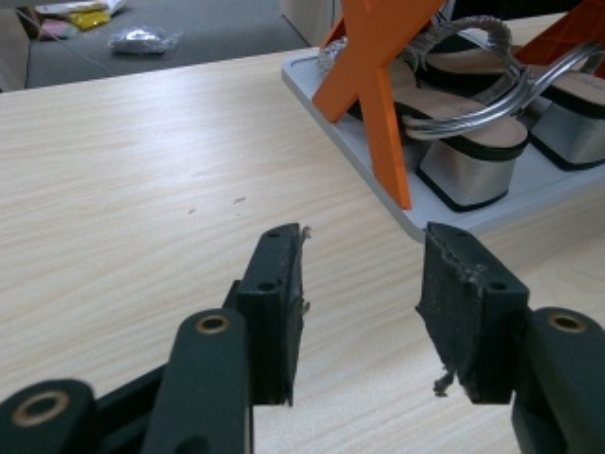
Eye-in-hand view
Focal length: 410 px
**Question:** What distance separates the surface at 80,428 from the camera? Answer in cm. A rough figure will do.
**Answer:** approximately 5 centimetres

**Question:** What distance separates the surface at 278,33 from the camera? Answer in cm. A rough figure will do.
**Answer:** approximately 204 centimetres

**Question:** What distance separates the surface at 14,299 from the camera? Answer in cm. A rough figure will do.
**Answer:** approximately 24 centimetres

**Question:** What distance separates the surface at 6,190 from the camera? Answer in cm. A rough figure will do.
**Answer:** approximately 30 centimetres

